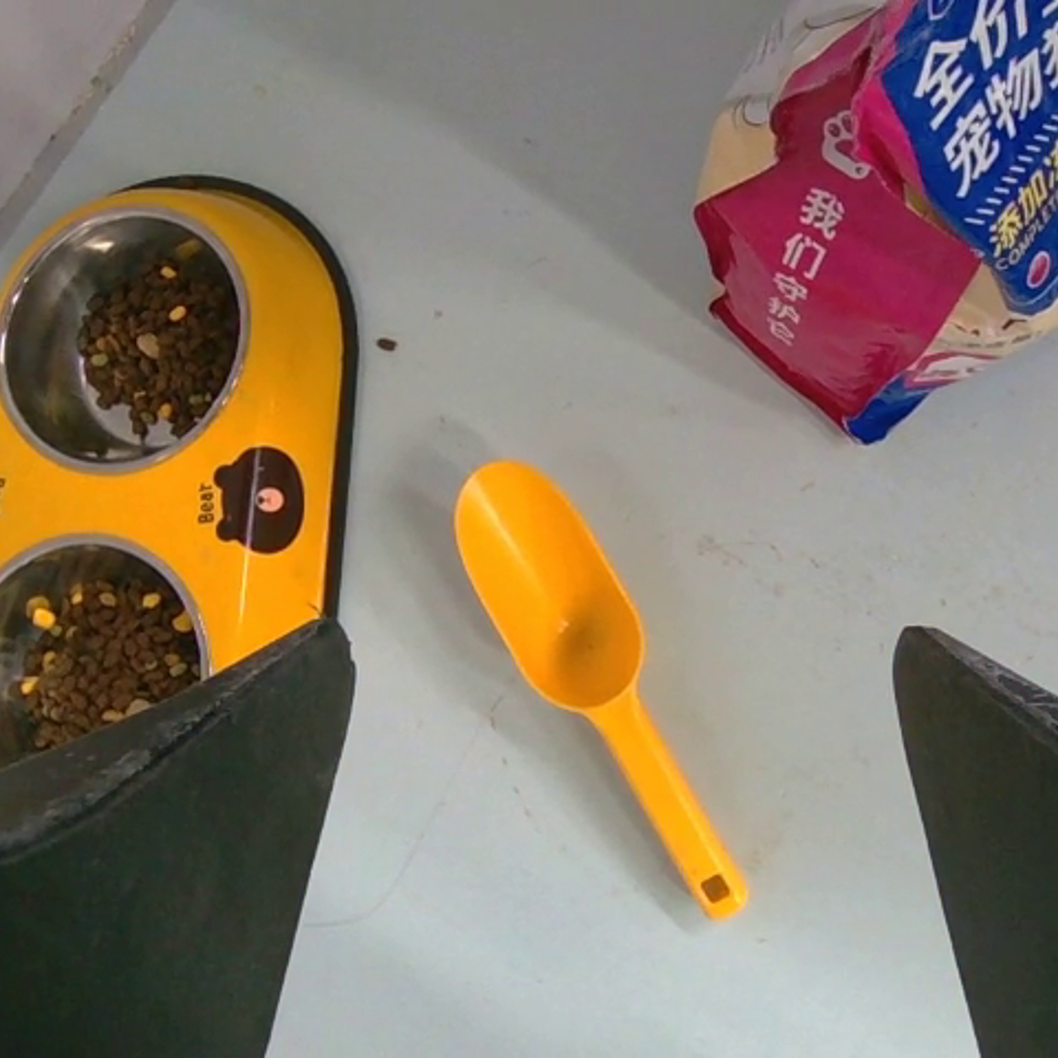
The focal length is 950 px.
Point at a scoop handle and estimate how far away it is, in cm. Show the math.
Location: (624, 721)
Opposite edges: (611, 703), (733, 912)
Size in the image = √((733 − 611)² + (912 − 703)²) = 242 px
True size ≈ 11.1 cm
Distance = focal length × true size / size in the image = 950 × 11.1 / 242 = 43.6 cm
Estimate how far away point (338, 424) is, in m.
0.50
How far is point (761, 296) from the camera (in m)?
0.40
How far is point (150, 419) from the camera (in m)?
0.50
